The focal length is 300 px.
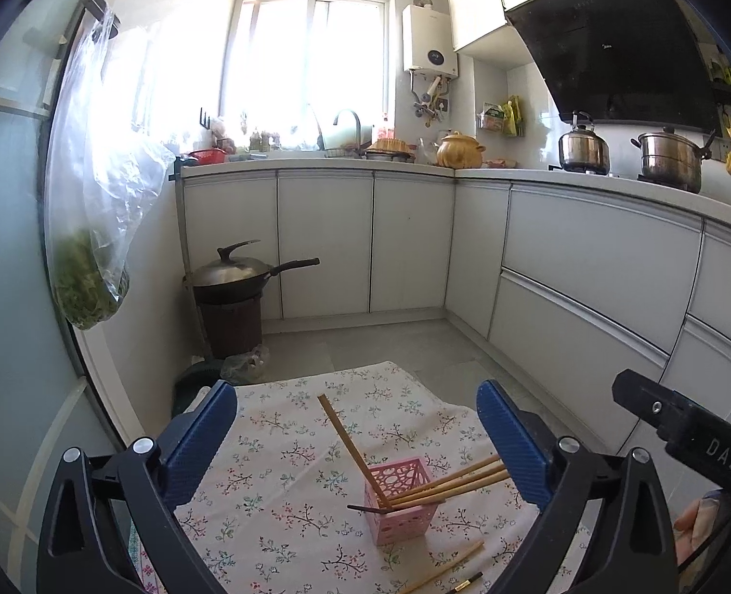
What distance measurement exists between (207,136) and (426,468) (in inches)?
68.83

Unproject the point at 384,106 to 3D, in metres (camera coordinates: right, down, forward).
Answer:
(0.127, -1.246, 1.652)

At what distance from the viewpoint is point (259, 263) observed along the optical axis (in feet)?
3.362

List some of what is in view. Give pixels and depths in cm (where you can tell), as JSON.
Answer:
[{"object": "gold band", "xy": [463, 586]}, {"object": "pale wooden chopstick", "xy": [435, 574]}, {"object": "dark lidded wok", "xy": [236, 273], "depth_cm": 91.4}]

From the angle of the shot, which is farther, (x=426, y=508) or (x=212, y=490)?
(x=212, y=490)

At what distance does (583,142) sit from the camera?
77.5 centimetres

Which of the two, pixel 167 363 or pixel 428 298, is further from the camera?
pixel 428 298

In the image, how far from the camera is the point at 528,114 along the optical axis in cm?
130.8

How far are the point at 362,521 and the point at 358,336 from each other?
1.058m

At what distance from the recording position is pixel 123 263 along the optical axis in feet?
0.731

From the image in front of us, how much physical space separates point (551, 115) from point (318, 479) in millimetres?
1829

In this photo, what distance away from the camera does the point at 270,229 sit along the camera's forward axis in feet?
3.784

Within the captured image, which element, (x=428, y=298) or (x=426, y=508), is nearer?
(x=426, y=508)

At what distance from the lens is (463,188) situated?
1240 millimetres

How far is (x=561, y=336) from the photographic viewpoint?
30.80 inches

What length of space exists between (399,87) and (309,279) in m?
1.361

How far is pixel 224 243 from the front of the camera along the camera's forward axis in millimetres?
1112

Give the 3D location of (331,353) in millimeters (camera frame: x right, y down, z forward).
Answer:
(-143, 237, 1234)
